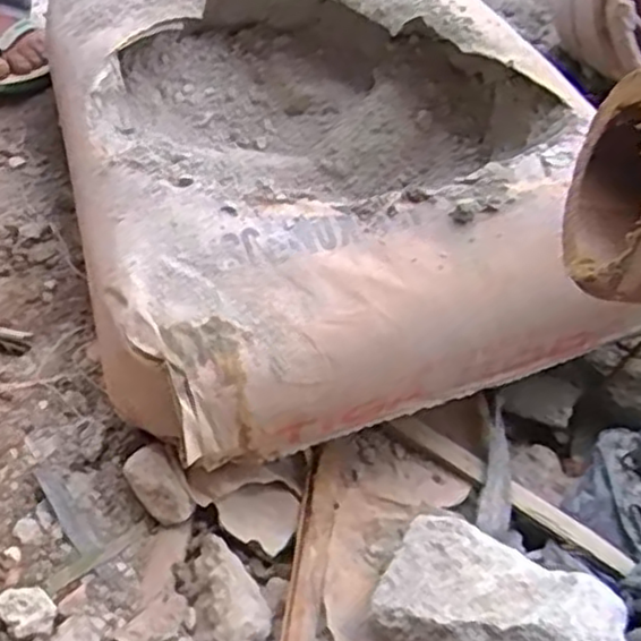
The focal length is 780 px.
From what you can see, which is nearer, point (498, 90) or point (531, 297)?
point (531, 297)

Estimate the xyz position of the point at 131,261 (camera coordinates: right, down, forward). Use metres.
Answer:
(-0.116, -0.037, 0.472)

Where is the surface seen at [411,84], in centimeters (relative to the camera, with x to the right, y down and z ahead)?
(8.4, -22.0, 71.5)

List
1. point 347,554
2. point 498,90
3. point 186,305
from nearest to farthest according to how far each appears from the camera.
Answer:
point 186,305 < point 347,554 < point 498,90

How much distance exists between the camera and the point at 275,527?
491 mm

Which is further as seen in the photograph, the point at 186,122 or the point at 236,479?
the point at 186,122

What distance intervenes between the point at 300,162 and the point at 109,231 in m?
0.249

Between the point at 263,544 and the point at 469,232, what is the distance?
0.226 meters

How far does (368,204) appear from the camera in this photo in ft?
1.587

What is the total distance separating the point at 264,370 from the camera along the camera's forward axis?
44.4cm

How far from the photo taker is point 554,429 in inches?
23.01

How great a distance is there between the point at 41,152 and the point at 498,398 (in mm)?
496

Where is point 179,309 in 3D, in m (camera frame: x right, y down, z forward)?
(-0.082, -0.007, 0.450)

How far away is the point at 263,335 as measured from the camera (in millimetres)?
448

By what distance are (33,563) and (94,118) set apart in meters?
0.320

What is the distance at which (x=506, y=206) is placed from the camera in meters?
0.490

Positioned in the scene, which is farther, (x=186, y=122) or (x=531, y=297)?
(x=186, y=122)

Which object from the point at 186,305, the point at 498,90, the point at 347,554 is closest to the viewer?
the point at 186,305

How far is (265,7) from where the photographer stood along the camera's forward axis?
2.389ft

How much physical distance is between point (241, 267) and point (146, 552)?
18.0 cm

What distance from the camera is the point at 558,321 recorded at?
0.504 meters

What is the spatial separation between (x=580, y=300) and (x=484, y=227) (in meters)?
0.081

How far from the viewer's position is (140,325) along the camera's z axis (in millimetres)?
446
